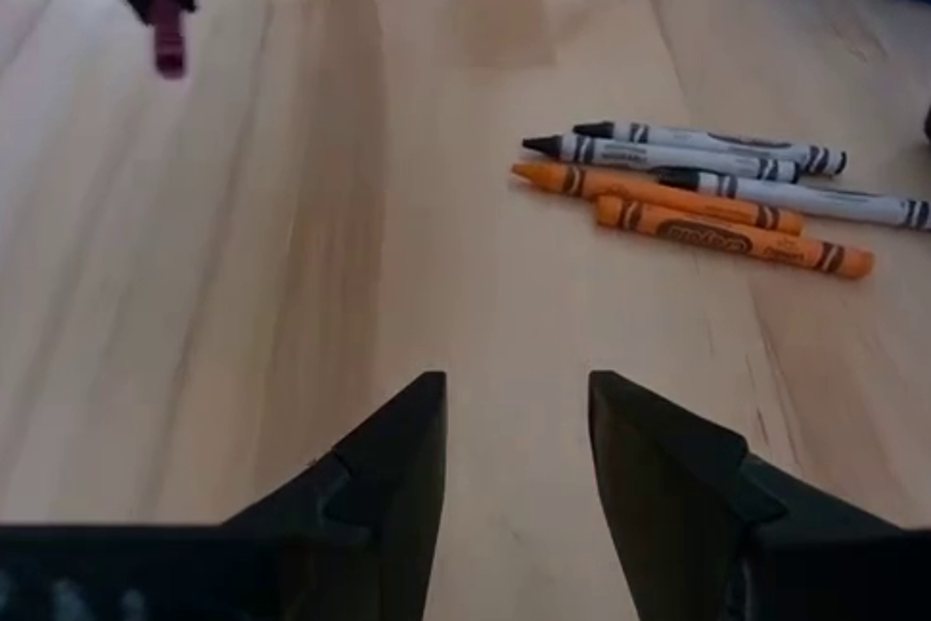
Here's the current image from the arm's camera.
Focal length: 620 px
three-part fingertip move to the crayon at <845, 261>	Right by 10.1 cm / up by 0.2 cm / forward by 8.1 cm
